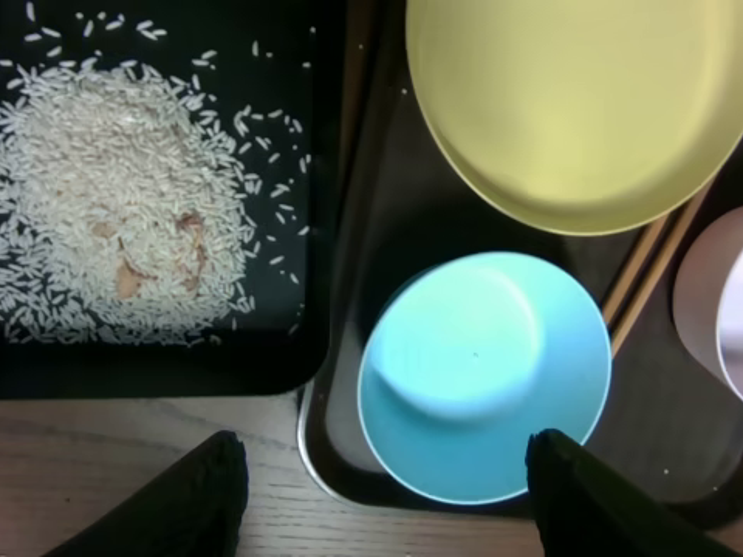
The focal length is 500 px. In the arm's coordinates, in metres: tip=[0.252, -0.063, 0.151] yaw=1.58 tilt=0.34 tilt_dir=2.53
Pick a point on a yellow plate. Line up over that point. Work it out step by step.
Yellow plate: at (587, 95)
Where the gripper would land: (319, 299)
Offset right in the image ≈ 0.137 m
Offset up in the image ≈ 0.098 m
Image right, in the arm's axes = (cos(yaw), sin(yaw)) = (cos(1.58), sin(1.58)) = (-0.009, 1.000)
Image up, in the arm's axes = (-sin(yaw), cos(yaw)) = (-1.000, -0.009)
Move = offset right × image right + offset up × image up = 0.137 × (-0.009, 1.000) + 0.098 × (-1.000, -0.009) = (-0.099, 0.136) m
Goal = tip + move = (0.252, -0.063) + (-0.099, 0.136) = (0.153, 0.073) m
Distance to move = √((-0.099)² + 0.136²) = 0.168 m
Lined up to begin with (within 0.02 m)? 0.168 ≥ 0.02, so no
